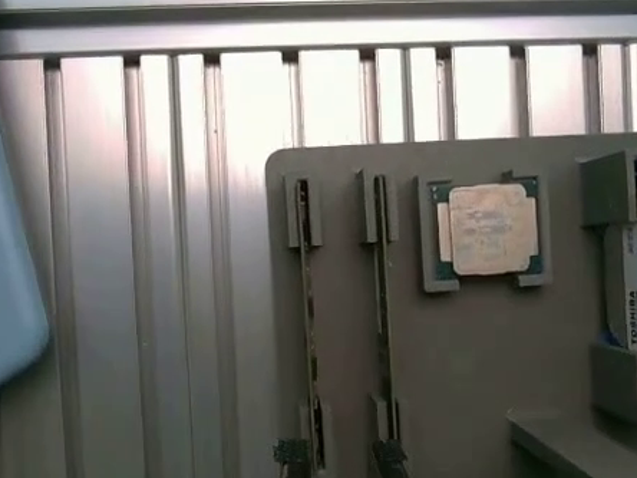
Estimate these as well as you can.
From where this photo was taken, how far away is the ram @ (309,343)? 272 millimeters
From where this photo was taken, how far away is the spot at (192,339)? 284 millimeters
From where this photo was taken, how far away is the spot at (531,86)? 303 millimeters
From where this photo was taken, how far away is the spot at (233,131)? 291 millimeters
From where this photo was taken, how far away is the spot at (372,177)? 266 millimeters
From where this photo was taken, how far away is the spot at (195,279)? 285 millimeters
